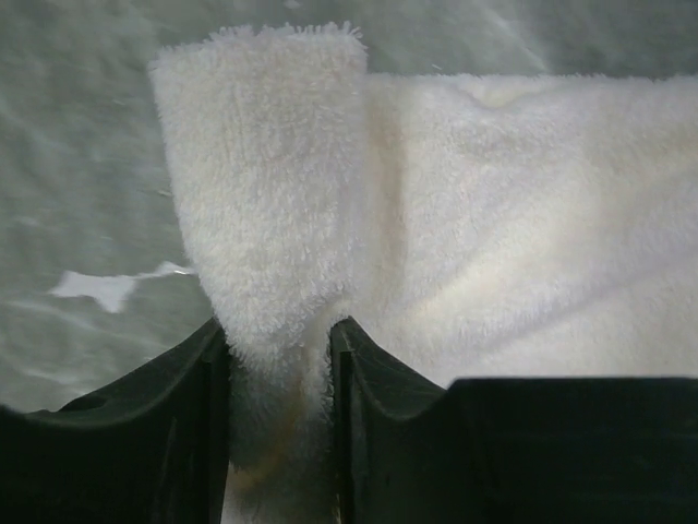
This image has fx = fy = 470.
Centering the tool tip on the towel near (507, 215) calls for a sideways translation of 2.8 inches to the right.
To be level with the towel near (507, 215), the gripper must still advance 1.1 inches.
